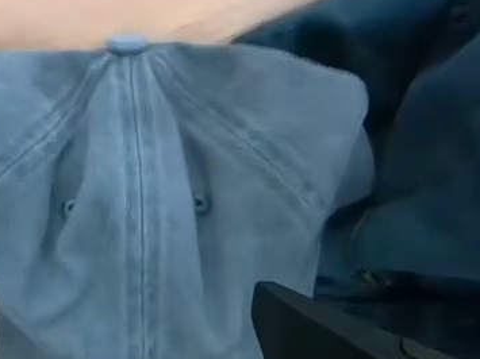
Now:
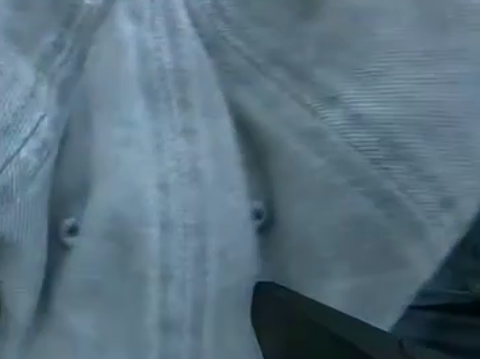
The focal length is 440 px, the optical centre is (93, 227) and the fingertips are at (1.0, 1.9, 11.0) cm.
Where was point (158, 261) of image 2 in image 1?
[126, 216]
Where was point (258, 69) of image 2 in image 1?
[200, 110]
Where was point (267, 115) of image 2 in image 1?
[204, 135]
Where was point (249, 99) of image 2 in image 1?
[194, 127]
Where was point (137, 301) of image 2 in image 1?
[111, 248]
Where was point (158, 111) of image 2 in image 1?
[130, 129]
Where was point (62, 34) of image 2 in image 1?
[75, 86]
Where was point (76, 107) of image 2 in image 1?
[79, 129]
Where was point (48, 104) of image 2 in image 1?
[58, 124]
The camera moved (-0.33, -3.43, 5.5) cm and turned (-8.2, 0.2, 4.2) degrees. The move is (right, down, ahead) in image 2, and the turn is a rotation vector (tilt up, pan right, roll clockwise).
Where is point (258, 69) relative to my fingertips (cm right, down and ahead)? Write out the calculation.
Match in image 1: (200, 110)
Lens distortion: small
Corrected for the turn = (200, 110) rotated by (8.2, -0.2, -4.2) degrees = (192, 32)
Disparity in x = 192 − 258 = -66 px
Pixels from centre = 192 − 93 = 99 px
Depth = (focal length × move right − pixels from centre × move ahead) ÷ disparity = (440 × (-0.33) − 99 × 5.5) ÷ (-66) = (-145.2 − 544.5) ÷ (-66) = -689.7 ÷ (-66) = 10.5 cm
Right of the camera = (x − centre x) × depth ÷ focal length = (258 − 93) × 10.5 ÷ 440 = 3.9 cm
Down from the camera = (y − centre y) × depth ÷ focal length = (69 − 227) × 10.5 ÷ 440 = -3.8 cm
Offset = (right, down, depth) − fingertips = (3.9, -3.8, 10.5) − (1.0, 1.9, 11.0) = (2.9, -5.7, -0.5) cm
Is that point where the fingertips would close? no
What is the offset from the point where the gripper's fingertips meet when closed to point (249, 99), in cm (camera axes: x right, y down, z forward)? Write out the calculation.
Match in image 1: (194, 127)
Lens distortion: small
Corrected for the turn = (194, 127) rotated by (8.2, -0.2, -4.2) degrees = (187, 51)
Disparity in x = 187 − 249 = -62 px
Pixels from centre = 187 − 93 = 94 px
Depth = (focal length × move right − pixels from centre × move ahead) ÷ disparity = (440 × (-0.33) − 94 × 5.5) ÷ (-62) = (-145.2 − 517) ÷ (-62) = -662.2 ÷ (-62) = 10.7 cm
Right of the camera = (x − centre x) × depth ÷ focal length = (249 − 93) × 10.7 ÷ 440 = 3.8 cm
Down from the camera = (y − centre y) × depth ÷ focal length = (99 − 227) × 10.7 ÷ 440 = -3.1 cm
Offset = (right, down, depth) − fingertips = (3.8, -3.1, 10.7) − (1.0, 1.9, 11.0) = (2.8, -5.0, -0.3) cm
Is that point where the fingertips would close? no
